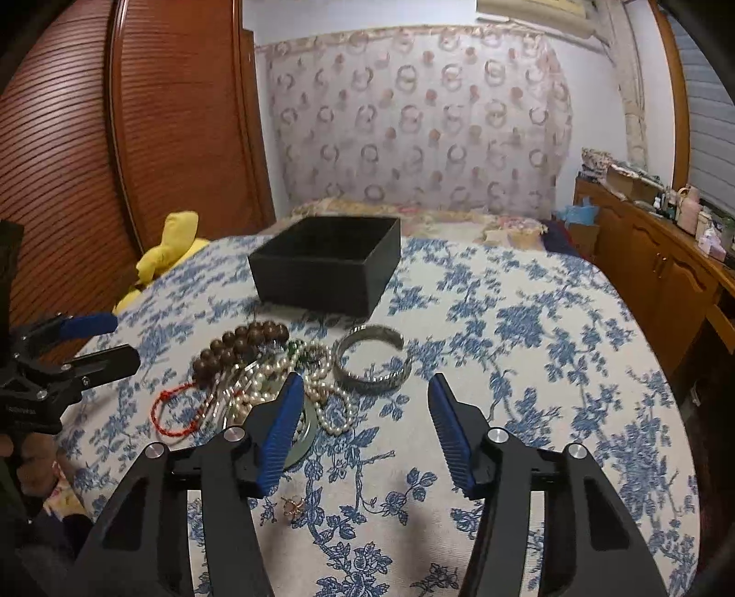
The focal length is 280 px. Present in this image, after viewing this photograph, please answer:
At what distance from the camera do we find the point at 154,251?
0.553 m

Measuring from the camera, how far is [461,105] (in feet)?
5.023

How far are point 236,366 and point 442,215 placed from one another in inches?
52.49

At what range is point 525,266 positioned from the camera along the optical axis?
32.3cm

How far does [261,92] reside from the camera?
1674 millimetres

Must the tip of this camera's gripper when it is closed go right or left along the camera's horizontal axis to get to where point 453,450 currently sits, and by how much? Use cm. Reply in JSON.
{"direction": "right", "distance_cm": 2.7}

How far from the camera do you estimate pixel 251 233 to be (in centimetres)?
133.0

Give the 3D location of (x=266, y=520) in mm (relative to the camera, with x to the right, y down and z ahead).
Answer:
(-56, 119, 119)

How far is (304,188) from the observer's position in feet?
7.179

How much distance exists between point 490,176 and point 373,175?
0.894 metres

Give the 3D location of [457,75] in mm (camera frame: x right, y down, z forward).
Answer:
(642, -1640, 1394)

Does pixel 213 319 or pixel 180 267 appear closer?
pixel 213 319

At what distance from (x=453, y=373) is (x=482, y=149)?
2.055 meters

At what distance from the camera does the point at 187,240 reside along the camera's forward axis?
0.648m

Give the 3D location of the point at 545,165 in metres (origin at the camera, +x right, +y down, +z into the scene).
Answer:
(1.311, -1.055, 1.557)

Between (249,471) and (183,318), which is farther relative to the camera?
(183,318)

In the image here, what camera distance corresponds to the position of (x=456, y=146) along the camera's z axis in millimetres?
1722

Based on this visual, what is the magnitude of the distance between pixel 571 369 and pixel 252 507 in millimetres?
251

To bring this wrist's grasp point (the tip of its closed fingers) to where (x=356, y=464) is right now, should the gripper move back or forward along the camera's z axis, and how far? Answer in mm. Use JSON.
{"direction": "forward", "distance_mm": 20}

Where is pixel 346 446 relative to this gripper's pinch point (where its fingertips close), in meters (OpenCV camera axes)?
(-0.013, 0.048, 0.031)

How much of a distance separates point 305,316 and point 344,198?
6.892ft

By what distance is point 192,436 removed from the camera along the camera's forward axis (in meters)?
0.164

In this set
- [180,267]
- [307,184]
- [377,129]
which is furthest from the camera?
[307,184]

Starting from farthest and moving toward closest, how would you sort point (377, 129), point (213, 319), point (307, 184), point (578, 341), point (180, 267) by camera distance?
point (307, 184) > point (377, 129) > point (180, 267) > point (213, 319) > point (578, 341)

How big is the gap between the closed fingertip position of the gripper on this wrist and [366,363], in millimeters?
89

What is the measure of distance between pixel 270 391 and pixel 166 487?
13.6 centimetres

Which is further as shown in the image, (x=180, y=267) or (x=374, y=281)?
(x=180, y=267)
